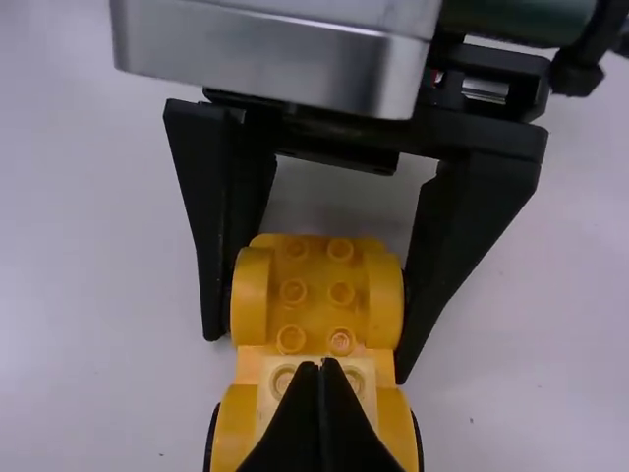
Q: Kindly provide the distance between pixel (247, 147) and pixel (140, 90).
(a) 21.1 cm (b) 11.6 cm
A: b
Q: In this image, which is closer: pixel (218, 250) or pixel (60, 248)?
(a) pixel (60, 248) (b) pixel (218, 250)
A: b
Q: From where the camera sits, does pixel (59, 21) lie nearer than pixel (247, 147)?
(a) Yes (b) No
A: b
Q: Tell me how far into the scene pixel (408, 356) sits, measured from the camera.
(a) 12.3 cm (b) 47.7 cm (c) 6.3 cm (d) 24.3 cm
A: a
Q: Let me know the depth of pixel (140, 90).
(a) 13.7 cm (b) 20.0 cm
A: b
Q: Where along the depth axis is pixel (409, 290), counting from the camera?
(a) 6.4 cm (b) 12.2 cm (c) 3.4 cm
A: b
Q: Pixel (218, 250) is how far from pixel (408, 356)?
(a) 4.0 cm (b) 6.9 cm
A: b
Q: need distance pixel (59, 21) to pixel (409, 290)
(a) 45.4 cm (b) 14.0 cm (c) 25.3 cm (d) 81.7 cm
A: c
